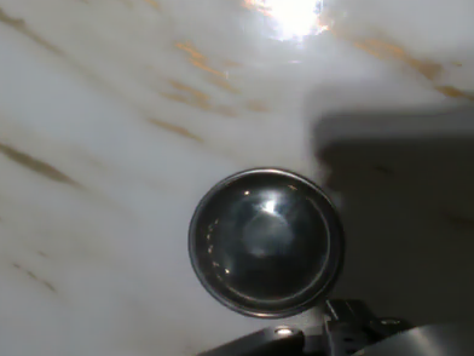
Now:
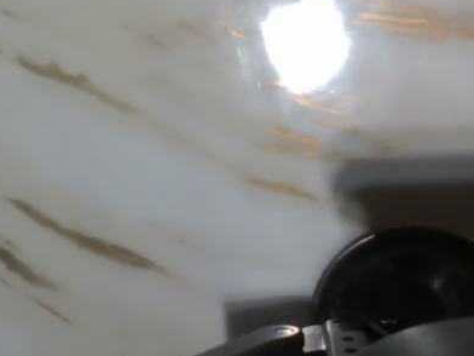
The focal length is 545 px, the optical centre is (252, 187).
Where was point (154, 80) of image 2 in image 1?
[80, 30]
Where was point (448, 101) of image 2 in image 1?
[306, 77]
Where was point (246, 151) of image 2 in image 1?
[150, 97]
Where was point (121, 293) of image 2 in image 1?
[42, 200]
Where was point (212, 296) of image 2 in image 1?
[115, 208]
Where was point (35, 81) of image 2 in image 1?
out of view
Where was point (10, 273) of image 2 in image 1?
out of view
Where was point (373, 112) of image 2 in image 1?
[250, 78]
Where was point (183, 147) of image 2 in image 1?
[100, 88]
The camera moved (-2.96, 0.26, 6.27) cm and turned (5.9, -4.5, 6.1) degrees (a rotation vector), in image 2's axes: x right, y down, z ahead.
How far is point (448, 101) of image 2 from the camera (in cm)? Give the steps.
Same point in image 1: (306, 77)
Lens distortion: small
With the camera's turn undone = (306, 77) rotated by (-5.9, 4.5, -6.1) degrees = (339, 126)
Disparity in x = 339 − 448 = -109 px
Pixels from centre = 339 − 252 = 87 px
Depth = (focal length × move right − pixels from centre × move ahead) / disparity = (545 × (-2.96) − 87 × 6.27) / (-109) = (-1613.2 − 545.49) / (-109) = -2158.69 / (-109) = 19.8 cm
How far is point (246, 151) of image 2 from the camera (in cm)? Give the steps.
Same point in image 1: (150, 97)
Lens distortion: small
With the camera's turn undone = (150, 97) rotated by (-5.9, 4.5, -6.1) degrees = (189, 163)
Disparity in x = 189 − 246 = -57 px
Pixels from centre = 189 − 252 = -63 px
Depth = (focal length × move right − pixels from centre × move ahead) / disparity = (545 × (-2.96) − (-63) × 6.27) / (-57) = (-1613.2 − (-395.01)) / (-57) = -1218.19 / (-57) = 21.4 cm
